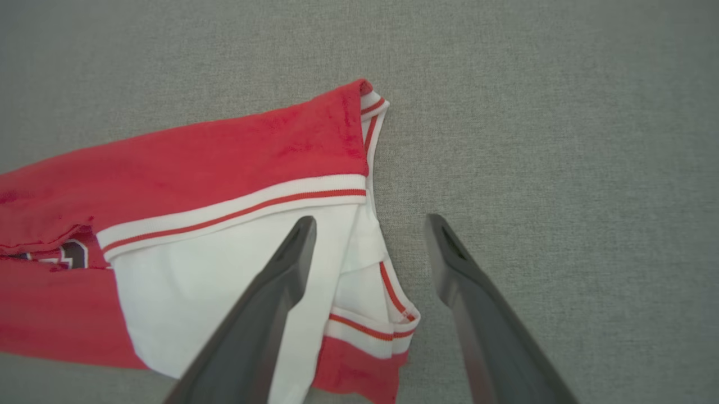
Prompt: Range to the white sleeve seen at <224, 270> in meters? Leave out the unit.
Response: 0.156

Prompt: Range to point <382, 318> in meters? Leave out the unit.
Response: 0.142

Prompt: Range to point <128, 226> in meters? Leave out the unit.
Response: 0.168

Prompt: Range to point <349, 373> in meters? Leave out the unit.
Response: 0.147

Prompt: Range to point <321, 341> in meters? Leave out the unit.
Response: 0.151

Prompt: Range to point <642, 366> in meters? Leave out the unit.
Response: 0.139

